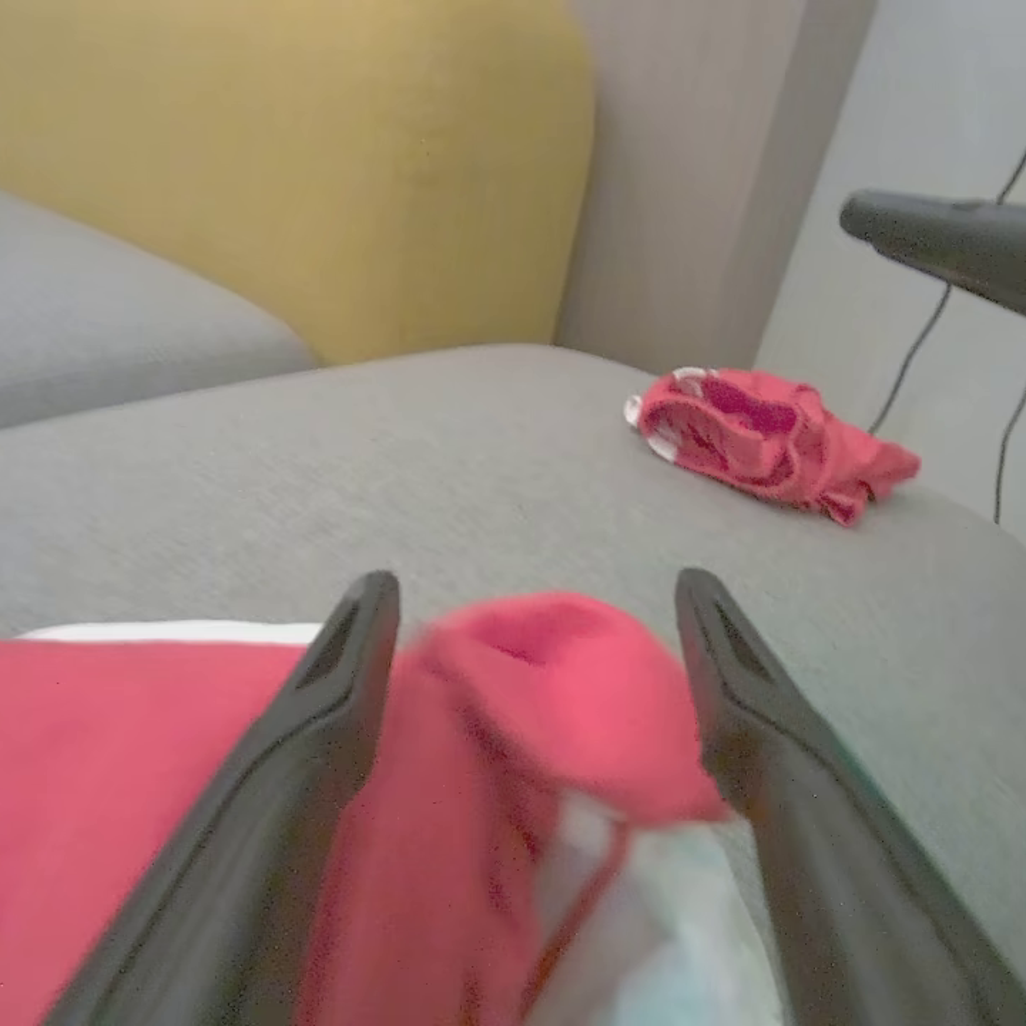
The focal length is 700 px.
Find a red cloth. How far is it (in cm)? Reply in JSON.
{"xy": [740, 425], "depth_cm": 40.4}
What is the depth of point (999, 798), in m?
0.254
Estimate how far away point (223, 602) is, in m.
0.236
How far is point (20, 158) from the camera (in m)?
0.935
